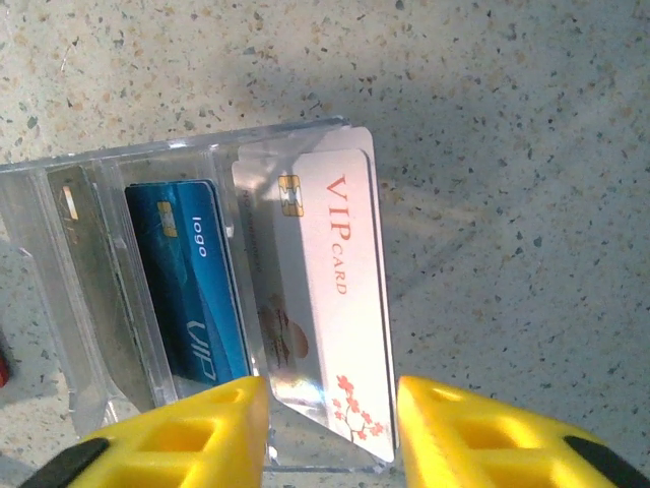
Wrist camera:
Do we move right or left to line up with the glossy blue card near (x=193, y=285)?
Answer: Pretty sure it's left.
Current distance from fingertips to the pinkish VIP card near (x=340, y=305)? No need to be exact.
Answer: Estimated at 2 cm.
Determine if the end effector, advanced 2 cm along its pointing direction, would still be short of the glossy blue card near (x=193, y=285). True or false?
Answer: true
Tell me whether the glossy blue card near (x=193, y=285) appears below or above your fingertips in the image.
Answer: The glossy blue card near (x=193, y=285) appears above the fingertips in the image.
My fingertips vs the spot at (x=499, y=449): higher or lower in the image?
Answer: In the image, the fingertips appear higher than the spot at (x=499, y=449).
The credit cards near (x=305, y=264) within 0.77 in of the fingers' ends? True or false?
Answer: false
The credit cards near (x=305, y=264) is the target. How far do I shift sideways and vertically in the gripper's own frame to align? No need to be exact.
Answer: Shift 1 cm left and 2 cm up.
